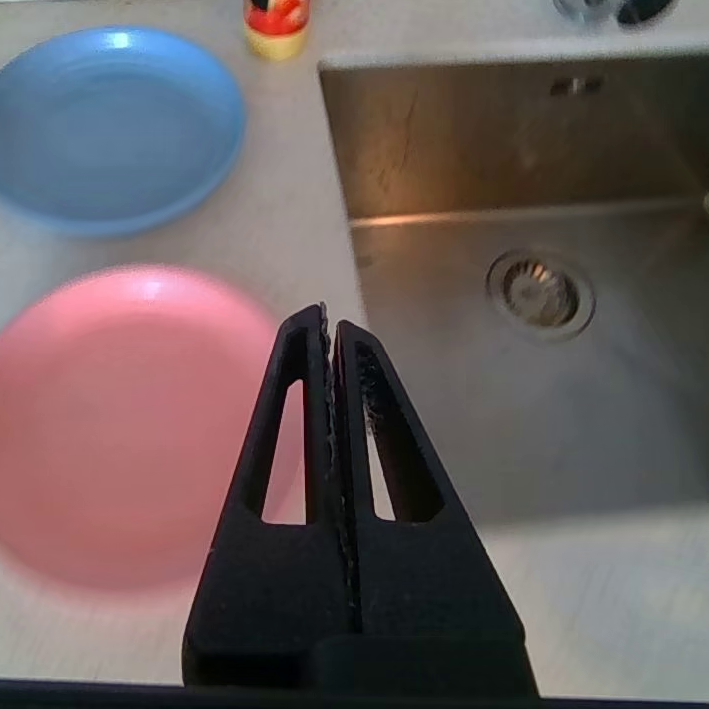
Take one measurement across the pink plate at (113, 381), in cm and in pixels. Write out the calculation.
Actual size ≈ 19.6 cm
Edges: (47, 587), (151, 266)
Size in the image = √((151 - 47)² + (587 - 266)²) = 337 px
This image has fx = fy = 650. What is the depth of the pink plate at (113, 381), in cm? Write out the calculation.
Distance = focal length × actual size / size in the image = 650 × 19.6 / 337 = 37.8 cm
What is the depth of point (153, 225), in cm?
44.1
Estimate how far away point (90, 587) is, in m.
0.34
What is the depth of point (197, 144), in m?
0.48
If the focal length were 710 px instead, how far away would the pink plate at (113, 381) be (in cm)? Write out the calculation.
Distance = focal length × actual size / size in the image = 710 × 19.6 / 337 = 41.3 cm
